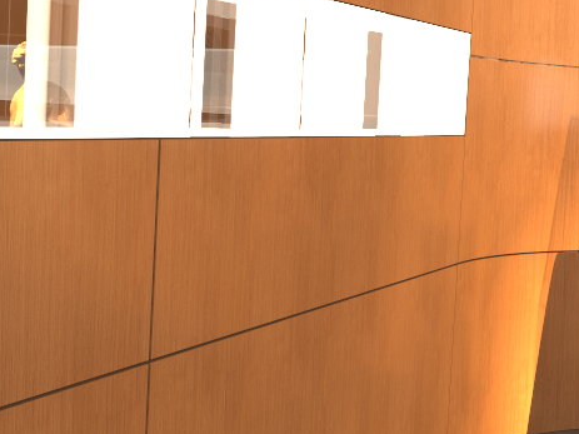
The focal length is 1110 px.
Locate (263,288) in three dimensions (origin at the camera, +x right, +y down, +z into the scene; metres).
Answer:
(-0.07, 0.19, 3.03)

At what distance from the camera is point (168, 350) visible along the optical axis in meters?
2.64

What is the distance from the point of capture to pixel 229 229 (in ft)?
9.30

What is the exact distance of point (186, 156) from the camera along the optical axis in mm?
2624

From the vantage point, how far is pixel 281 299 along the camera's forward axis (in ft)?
10.3

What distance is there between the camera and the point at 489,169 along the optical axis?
4.65 meters

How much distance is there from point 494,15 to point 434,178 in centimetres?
86

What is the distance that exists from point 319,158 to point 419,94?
0.82 metres

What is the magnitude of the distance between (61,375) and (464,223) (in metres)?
2.52

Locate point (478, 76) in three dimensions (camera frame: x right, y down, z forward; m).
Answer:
(0.76, -0.57, 4.48)

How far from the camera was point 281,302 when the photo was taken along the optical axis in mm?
3132

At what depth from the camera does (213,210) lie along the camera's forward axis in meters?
2.76

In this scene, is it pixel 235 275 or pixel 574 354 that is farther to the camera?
pixel 574 354

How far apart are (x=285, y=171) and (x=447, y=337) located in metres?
1.61

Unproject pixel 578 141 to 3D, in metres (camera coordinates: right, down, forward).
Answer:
(1.31, -0.34, 5.02)

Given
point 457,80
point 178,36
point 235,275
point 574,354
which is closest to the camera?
point 178,36

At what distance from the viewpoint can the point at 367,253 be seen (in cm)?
364

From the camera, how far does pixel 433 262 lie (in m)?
4.21

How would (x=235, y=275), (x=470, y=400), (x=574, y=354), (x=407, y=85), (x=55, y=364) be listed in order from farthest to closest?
(x=574, y=354)
(x=470, y=400)
(x=407, y=85)
(x=235, y=275)
(x=55, y=364)

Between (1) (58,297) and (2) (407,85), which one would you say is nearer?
(1) (58,297)

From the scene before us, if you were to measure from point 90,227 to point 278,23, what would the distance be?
3.05 feet

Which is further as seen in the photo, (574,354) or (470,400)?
(574,354)

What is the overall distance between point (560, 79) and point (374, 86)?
165 centimetres
